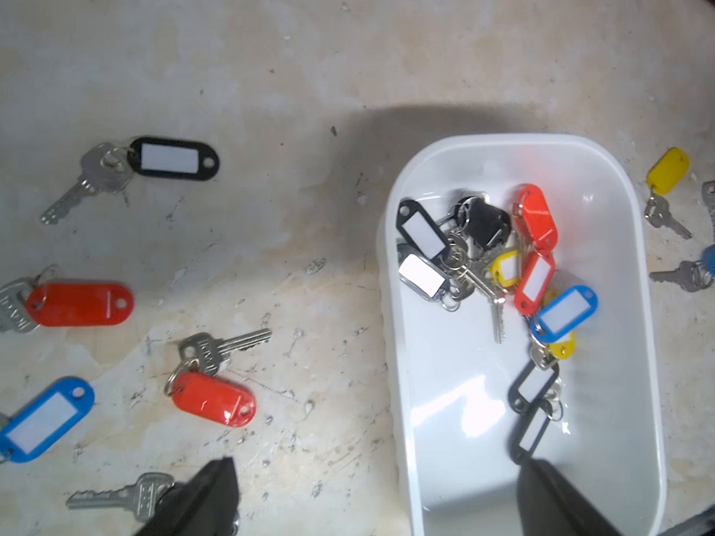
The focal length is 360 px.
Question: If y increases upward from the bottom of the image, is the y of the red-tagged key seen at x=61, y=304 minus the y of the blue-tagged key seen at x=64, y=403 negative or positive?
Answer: positive

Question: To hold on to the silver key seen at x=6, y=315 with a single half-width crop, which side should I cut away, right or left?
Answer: right

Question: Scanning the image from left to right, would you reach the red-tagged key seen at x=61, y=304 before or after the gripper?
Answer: before

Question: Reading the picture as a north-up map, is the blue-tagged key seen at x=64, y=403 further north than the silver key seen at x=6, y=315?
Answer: no

